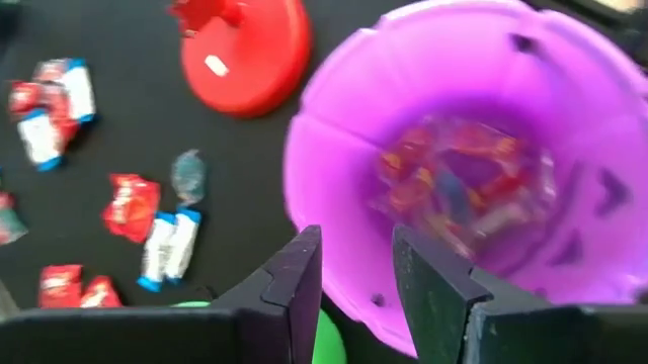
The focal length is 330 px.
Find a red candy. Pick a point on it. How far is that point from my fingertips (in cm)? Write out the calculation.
Where the fingertips would meet: at (362, 238), depth ≈ 10.9 cm
Red candy: at (129, 212), depth ≈ 41.6 cm
Ahead = object depth − fingertip depth = 41.6 − 10.9 = 30.7 cm
Right of the fingertips ≈ -26.7 cm
Down from the fingertips ≈ 2.0 cm
Straight-line distance = √(ahead² + right² + down²) = √(30.7² + (-26.7)² + 2.0²) = 40.7 cm
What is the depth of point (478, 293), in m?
0.062
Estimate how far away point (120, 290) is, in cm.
43.9
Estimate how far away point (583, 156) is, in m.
0.191
